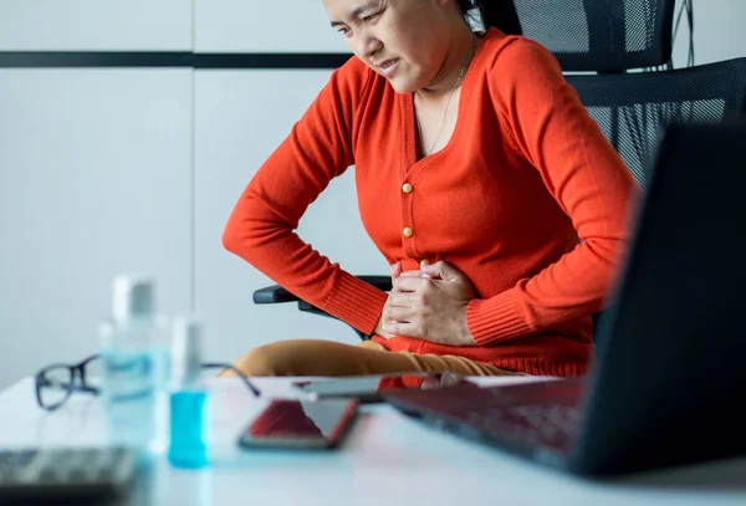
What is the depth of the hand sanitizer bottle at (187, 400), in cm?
59.2
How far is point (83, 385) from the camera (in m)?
0.80
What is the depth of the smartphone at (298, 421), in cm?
65.3
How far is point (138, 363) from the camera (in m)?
0.61
